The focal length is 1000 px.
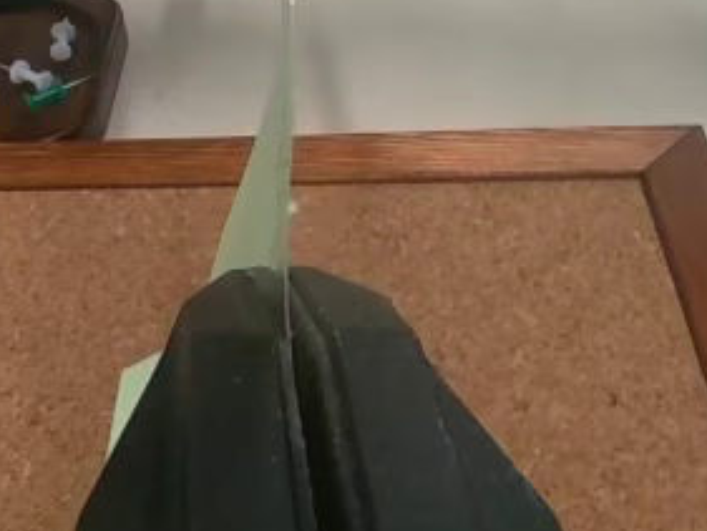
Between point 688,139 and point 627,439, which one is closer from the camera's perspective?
point 627,439

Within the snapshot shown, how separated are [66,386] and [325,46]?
0.153 m

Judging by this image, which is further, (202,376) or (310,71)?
(310,71)

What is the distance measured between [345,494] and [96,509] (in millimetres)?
16

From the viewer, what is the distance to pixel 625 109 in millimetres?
294

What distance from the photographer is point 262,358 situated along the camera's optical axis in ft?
0.250

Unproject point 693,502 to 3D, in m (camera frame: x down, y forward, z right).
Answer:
(0.044, 0.199, 0.062)

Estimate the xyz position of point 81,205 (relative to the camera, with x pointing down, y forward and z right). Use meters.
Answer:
(-0.016, 0.255, -0.071)

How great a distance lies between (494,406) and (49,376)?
9.6 centimetres

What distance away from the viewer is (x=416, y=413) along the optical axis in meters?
0.072

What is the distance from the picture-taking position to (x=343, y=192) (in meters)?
0.256

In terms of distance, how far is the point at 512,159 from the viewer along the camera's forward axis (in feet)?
0.853

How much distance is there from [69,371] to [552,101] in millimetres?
160

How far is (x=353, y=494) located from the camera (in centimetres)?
6.5

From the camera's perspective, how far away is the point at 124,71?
0.314 metres

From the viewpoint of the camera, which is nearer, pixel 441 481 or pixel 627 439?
pixel 441 481

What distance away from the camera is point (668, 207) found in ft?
0.825

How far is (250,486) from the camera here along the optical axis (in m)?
0.065

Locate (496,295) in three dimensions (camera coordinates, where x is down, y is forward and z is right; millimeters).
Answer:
(7, 232, 31)

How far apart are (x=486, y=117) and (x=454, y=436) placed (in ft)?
0.747

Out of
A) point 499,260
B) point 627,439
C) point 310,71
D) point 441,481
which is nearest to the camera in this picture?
point 441,481

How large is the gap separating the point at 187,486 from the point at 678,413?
0.546 ft

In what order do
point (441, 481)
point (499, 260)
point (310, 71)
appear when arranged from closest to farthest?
point (441, 481) → point (499, 260) → point (310, 71)
